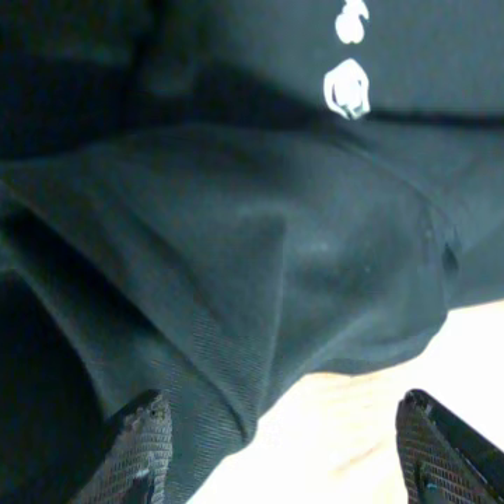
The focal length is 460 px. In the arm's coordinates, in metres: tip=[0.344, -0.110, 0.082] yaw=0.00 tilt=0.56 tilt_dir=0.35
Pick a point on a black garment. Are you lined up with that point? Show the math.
Black garment: pixel (234, 214)
Where the gripper would land: (160, 284)
Offset right in the picture ≈ 0.020 m
Offset up in the picture ≈ 0.029 m
Picture right, in the arm's axes = (cos(yaw), sin(yaw)) = (cos(0.00), sin(0.00)) = (1.000, 0.000)
Picture up, in the arm's axes = (-sin(yaw), cos(yaw)) = (0.000, 1.000)
Move = offset right × picture right + offset up × picture up = 0.020 × (1.000, 0.000) + 0.029 × (0.000, 1.000) = (0.020, 0.029) m
Target = tip + move = (0.344, -0.110) + (0.020, 0.029) = (0.364, -0.081) m
Length of the move = √(0.020² + 0.029²) = 0.035 m
Lined up (within 0.02 m)? 0.035 ≥ 0.02, so no
